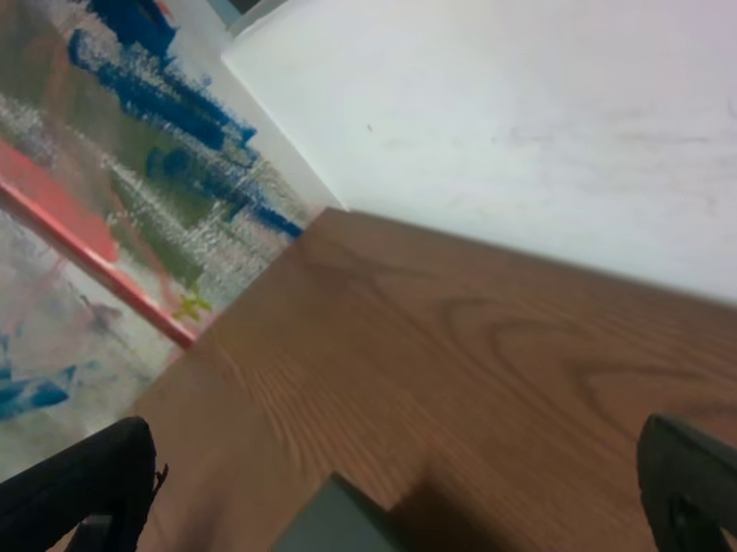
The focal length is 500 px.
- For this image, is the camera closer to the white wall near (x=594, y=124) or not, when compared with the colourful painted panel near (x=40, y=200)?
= Yes
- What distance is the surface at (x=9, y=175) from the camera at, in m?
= 0.838
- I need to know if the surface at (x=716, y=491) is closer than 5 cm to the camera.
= No
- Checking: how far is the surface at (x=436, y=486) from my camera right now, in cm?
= 44.1
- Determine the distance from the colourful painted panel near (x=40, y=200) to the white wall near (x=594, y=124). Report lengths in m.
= 0.878
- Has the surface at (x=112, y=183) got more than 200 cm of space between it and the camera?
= No
